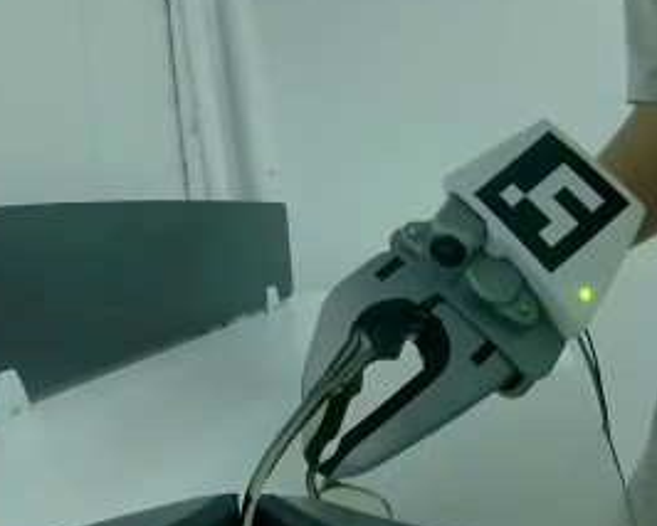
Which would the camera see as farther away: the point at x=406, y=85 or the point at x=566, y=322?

The point at x=406, y=85 is farther.

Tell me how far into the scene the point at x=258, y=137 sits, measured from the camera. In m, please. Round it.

About 1.00m from the camera.

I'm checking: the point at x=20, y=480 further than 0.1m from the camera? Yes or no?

Yes.

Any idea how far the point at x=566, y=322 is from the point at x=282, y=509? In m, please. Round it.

My estimate is 0.15m.

